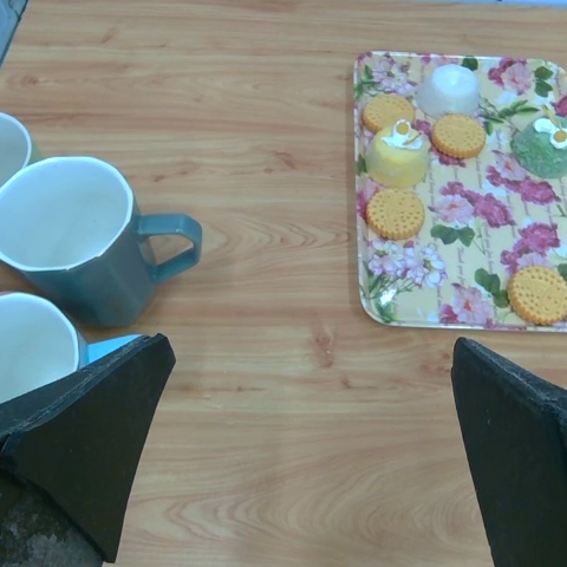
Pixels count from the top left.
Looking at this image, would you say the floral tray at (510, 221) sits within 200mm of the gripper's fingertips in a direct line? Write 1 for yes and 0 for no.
0
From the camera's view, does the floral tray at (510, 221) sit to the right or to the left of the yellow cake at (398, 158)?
Right
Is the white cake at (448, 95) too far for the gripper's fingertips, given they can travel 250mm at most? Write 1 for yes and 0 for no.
1
